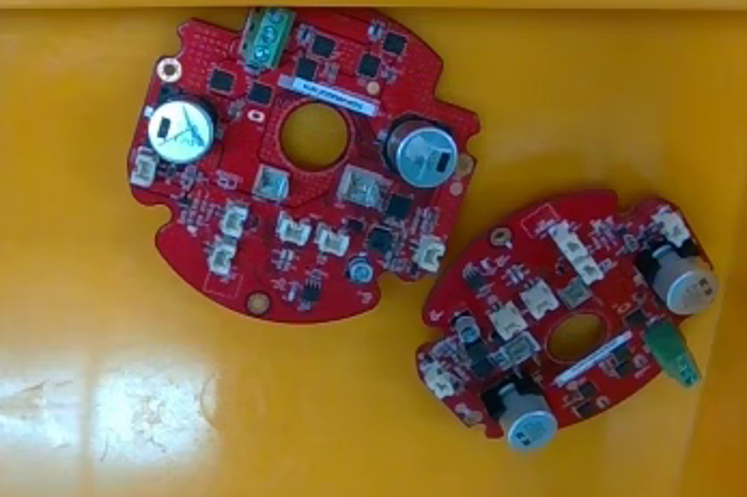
With the gripper camera fixed, should the circuit board located at (509, 300) be shifted right or left to centre it horizontally? left
Is the circuit board located at (509, 300) narrower than a width of 1.9 inches? (yes/no) no
